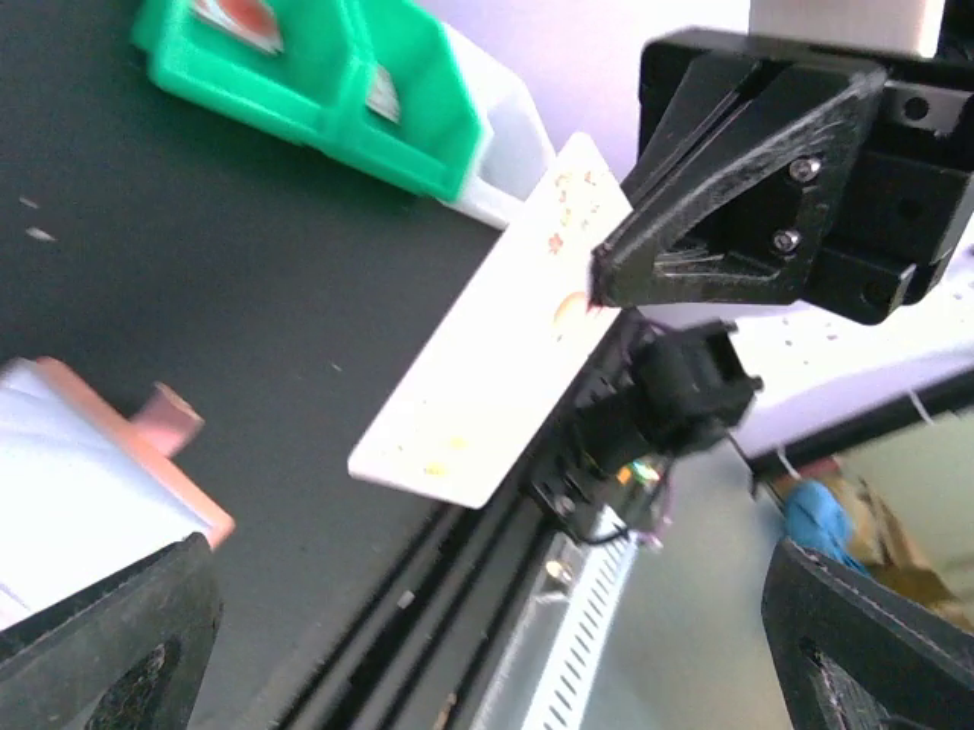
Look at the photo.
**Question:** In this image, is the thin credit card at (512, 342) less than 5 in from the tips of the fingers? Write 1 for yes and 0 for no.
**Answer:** 1

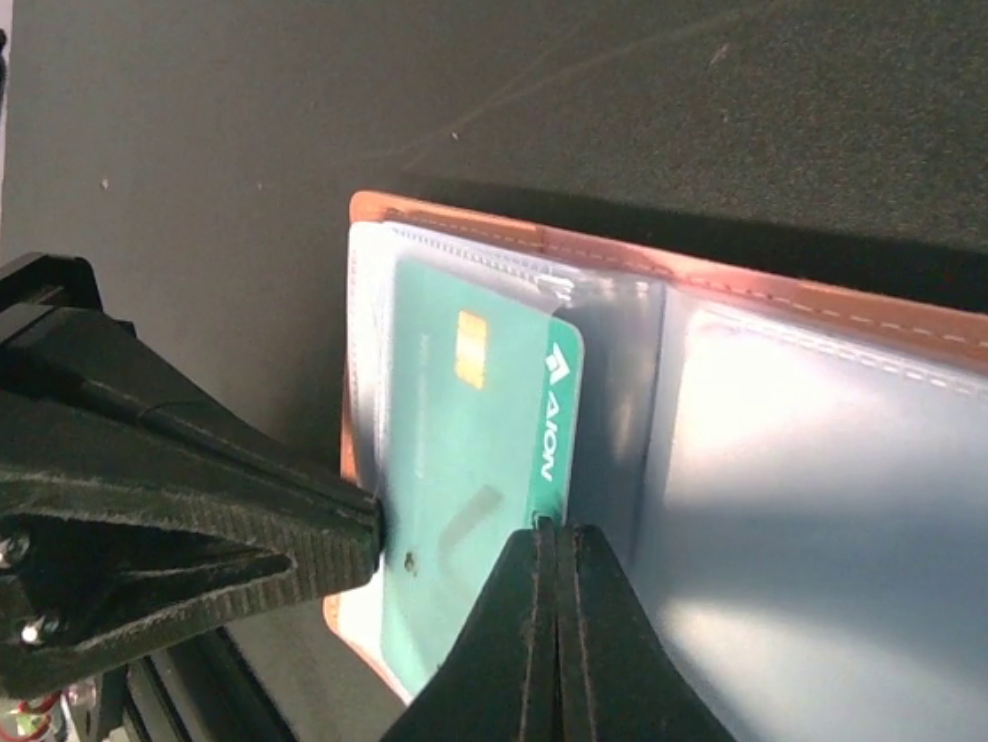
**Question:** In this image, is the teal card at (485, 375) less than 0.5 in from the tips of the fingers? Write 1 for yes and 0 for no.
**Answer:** 0

